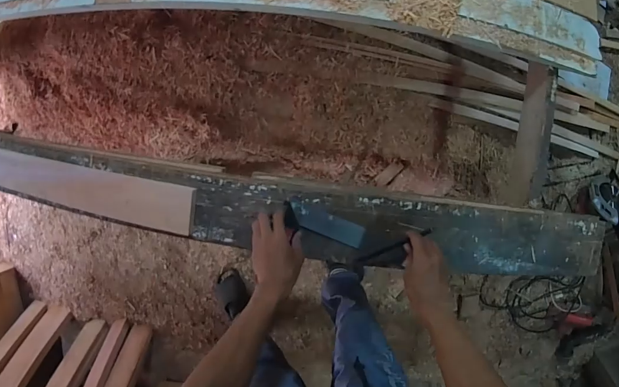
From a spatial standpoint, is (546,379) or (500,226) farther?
(546,379)

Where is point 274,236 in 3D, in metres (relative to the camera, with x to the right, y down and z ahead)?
(-0.054, 0.066, 0.552)

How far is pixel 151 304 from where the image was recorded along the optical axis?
1.266 metres

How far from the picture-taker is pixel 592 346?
1210mm

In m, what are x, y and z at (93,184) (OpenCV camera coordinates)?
(-0.427, -0.010, 0.630)

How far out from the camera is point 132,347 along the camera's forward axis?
1.156 m

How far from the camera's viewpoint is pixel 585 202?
1117 mm

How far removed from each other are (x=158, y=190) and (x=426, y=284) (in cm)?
48.0

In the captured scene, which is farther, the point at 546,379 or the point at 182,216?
the point at 546,379

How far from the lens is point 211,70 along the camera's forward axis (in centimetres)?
92.4

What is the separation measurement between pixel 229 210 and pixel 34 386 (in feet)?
3.707

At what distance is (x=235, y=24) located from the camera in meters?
0.904

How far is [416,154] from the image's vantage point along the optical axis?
103.4 cm

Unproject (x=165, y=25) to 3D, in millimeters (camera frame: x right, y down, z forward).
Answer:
(-406, -457, 873)

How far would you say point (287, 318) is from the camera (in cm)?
122.3

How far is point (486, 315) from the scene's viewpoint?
1.238 m

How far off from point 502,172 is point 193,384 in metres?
1.161

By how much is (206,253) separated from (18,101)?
3.131 ft

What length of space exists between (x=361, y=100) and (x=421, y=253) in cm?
57.5

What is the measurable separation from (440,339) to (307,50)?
787 millimetres
